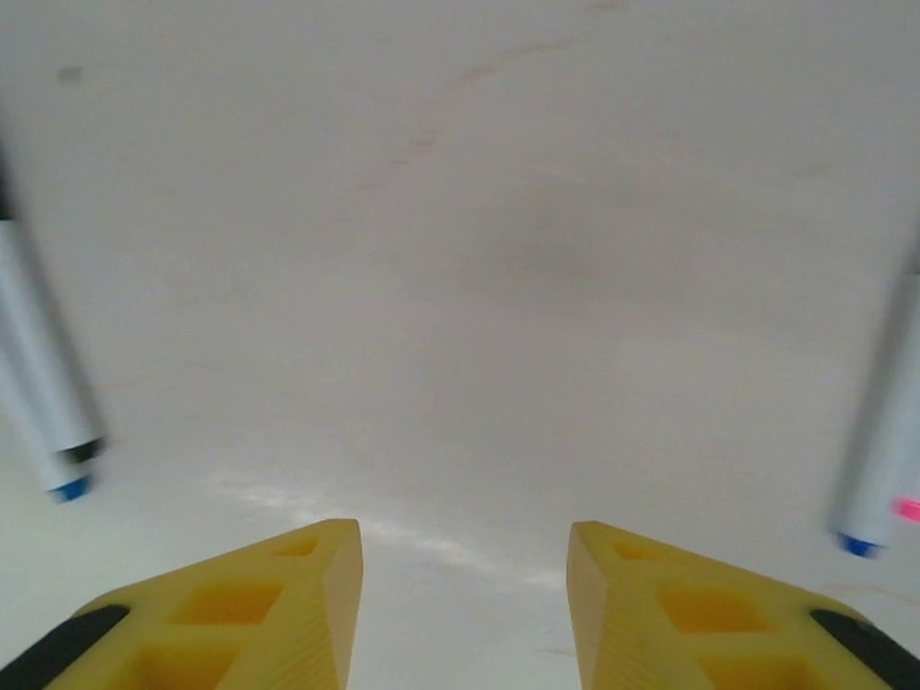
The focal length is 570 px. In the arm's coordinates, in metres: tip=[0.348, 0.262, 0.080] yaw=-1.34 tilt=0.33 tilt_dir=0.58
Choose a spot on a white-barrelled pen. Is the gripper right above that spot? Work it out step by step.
White-barrelled pen: pixel (39, 383)
Going straight down, the gripper lands at: (489, 431)
Gap right in the picture: about -0.135 m
Gap up in the picture: about 0.009 m
Picture right, in the arm's axes = (cos(yaw), sin(yaw)) = (cos(-1.34), sin(-1.34)) = (0.229, -0.973)
Picture up, in the arm's axes = (-sin(yaw), cos(yaw)) = (0.973, 0.229)
Move = gap right * picture right + gap up * picture up = -0.135 * (0.229, -0.973) + 0.009 * (0.973, 0.229) = (-0.022, 0.133) m
Goal = tip + move = (0.348, 0.262) + (-0.022, 0.133) = (0.326, 0.395) m
Distance to move = sqrt((-0.022)^2 + 0.133^2) = 0.135 m
Lined up (within 0.02 m)? 0.135 >= 0.02, so no
